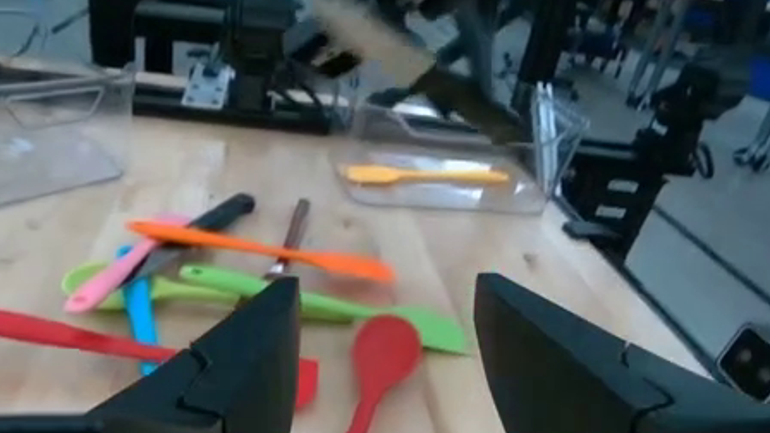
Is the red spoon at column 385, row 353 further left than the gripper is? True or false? false
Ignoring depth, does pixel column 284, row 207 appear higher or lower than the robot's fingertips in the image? higher
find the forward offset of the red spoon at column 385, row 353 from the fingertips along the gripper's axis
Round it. 20 centimeters
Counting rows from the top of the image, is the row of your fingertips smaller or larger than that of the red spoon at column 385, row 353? smaller
